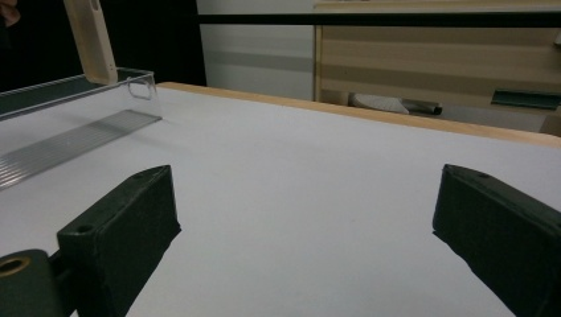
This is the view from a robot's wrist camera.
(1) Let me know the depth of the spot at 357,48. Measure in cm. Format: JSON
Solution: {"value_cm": 139.6}
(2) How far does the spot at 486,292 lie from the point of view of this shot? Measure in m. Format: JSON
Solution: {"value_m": 0.180}
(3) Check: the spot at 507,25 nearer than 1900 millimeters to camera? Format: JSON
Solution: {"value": true}
